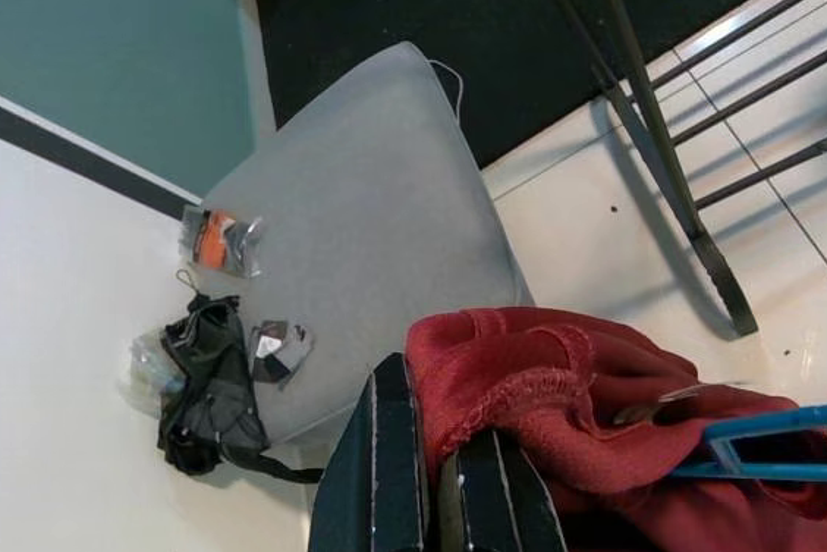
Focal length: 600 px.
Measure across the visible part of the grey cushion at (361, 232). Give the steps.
True size ≈ 43.9 cm
Endpoints: (240, 293), (479, 173)
Size in the image = sqrt((479 - 240)^2 + (293 - 173)^2) = 267 px
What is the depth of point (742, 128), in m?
0.973
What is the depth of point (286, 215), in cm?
100.0
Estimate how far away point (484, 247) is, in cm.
77.5
